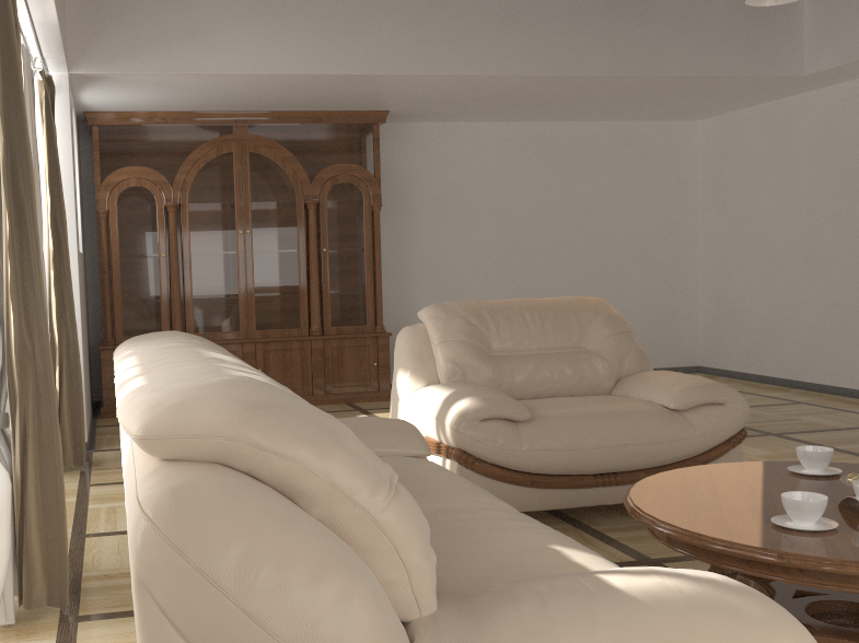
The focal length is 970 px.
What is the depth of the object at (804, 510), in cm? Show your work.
Opposite edges: (782, 504), (827, 504)
Physical span ≈ 11.1 cm
Span in pixels = 827 - 782 = 45 px
Distance = focal length · physical span / span in pixels = 970 · 11.1 / 45 = 239.3 cm
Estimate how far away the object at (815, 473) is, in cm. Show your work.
Opposite edges: (787, 468), (842, 472)
Physical span ≈ 16.9 cm
Span in pixels = √((842 - 787)² + (472 - 468)²) = 55 px
Distance = focal length · physical span / span in pixels = 970 · 16.9 / 55 = 298.1 cm
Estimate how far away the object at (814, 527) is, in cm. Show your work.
Opposite edges: (770, 521), (838, 525)
Physical span ≈ 16.9 cm
Span in pixels = √((838 - 770)² + (525 - 521)²) = 68 px
Distance = focal length · physical span / span in pixels = 970 · 16.9 / 68 = 241.1 cm
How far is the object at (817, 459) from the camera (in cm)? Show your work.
Opposite edges: (796, 452), (833, 452)
Physical span ≈ 11.6 cm
Span in pixels = 833 - 796 = 37 px
Distance = focal length · physical span / span in pixels = 970 · 11.6 / 37 = 304.1 cm
